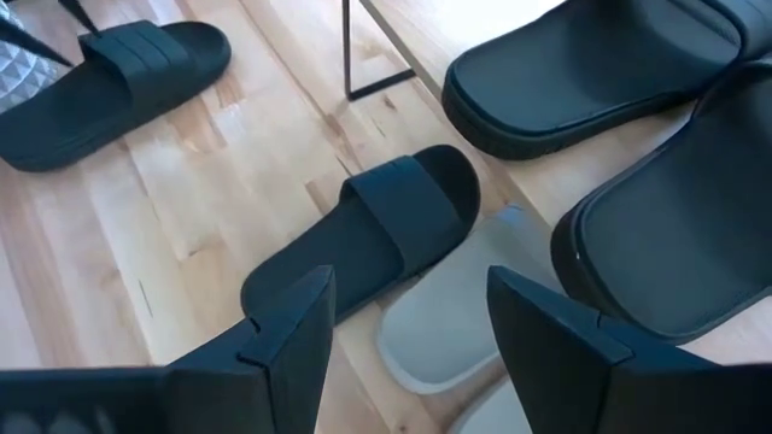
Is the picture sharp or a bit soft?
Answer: It is a bit soft, with fine detail smoothed over.
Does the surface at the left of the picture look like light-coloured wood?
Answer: Yes, it is light wood with visible grain.
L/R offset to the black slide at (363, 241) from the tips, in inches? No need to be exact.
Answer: left by 1 inch
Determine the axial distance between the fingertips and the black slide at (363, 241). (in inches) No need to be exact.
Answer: roughly 8 inches
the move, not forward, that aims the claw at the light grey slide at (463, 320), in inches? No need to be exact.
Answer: right by 2 inches, then down by 5 inches
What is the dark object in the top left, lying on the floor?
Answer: A black slide sandal
